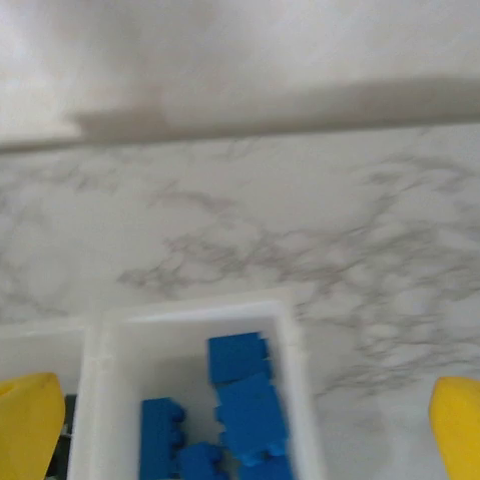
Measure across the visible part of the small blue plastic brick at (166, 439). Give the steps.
Actual size ≈ 2.8 cm
Edge pixels: (140, 438), (183, 440)
Size in pixels = √((183 − 140)² + (440 − 438)²) = 43 px
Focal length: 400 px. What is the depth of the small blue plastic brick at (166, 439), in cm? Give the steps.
Depth = focal length × actual size ÷ size in pixels = 400 × 2.8 ÷ 43 = 26.0 cm
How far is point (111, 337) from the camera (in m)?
0.24
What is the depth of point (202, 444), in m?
0.24
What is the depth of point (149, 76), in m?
0.39
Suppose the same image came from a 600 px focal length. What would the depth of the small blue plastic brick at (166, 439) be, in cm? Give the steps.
Depth = focal length × actual size ÷ size in pixels = 600 × 2.8 ÷ 43 = 39.1 cm
